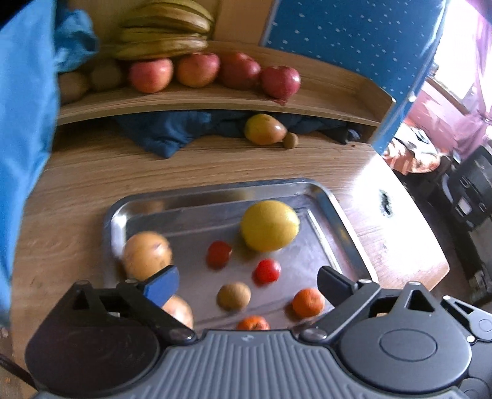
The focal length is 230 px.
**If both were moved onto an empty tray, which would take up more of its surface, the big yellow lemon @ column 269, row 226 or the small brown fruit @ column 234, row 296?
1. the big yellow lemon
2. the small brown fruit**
1. the big yellow lemon

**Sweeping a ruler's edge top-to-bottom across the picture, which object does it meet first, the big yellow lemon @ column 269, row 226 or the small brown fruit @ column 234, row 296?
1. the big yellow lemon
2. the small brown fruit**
1. the big yellow lemon

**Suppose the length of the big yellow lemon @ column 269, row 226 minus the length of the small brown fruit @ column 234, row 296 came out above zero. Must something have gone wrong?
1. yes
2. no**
2. no

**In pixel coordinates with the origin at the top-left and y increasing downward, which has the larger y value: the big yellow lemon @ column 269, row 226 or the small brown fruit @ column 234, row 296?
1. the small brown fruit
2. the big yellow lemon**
1. the small brown fruit

